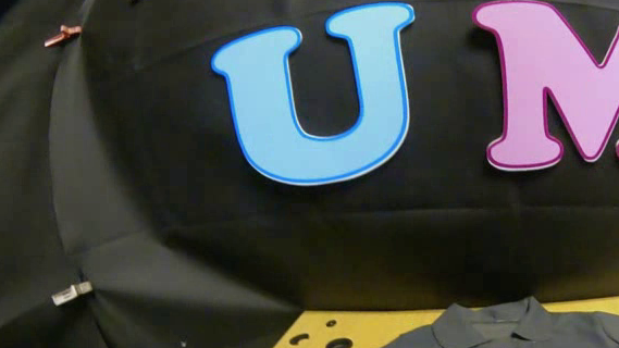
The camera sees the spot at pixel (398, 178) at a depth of 20.0 inches.
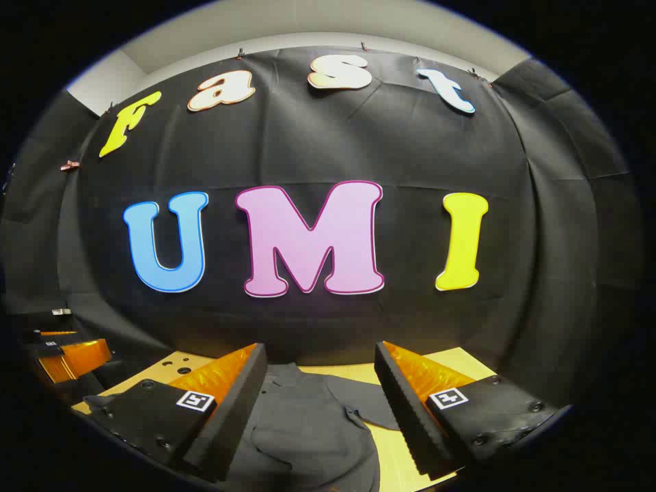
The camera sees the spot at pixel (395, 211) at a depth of 20.5 inches.
